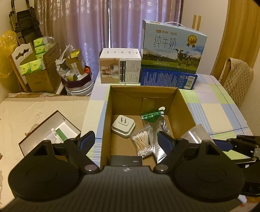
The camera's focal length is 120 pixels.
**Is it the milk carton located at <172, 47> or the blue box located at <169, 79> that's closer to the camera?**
milk carton

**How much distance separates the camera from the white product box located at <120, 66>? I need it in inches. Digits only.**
20.1

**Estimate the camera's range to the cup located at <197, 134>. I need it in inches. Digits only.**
6.3

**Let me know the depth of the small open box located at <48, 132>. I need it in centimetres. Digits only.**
63.1

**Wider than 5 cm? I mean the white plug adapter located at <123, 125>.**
yes

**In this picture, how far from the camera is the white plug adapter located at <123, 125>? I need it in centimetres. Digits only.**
36.9

